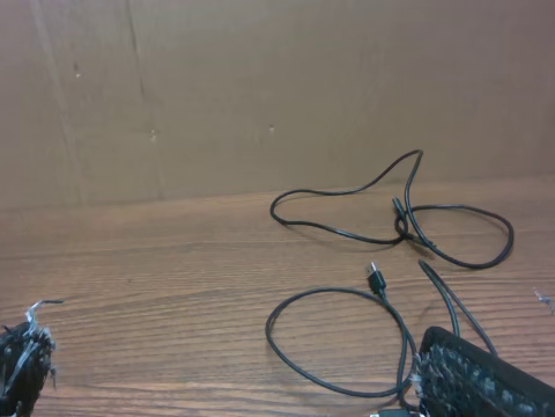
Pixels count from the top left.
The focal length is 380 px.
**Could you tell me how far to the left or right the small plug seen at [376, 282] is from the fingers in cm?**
It comes to 13.6 cm right.

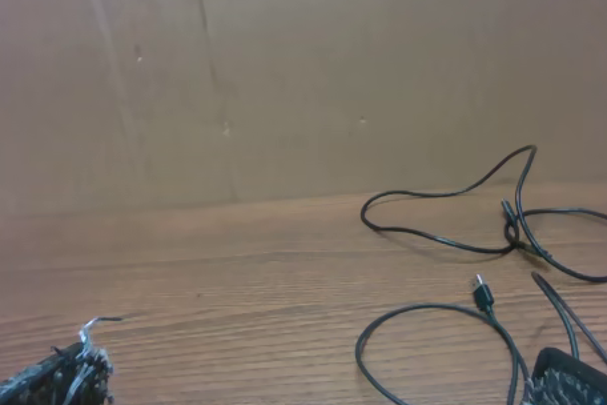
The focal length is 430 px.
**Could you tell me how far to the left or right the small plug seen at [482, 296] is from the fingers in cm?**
It comes to 13.7 cm right.

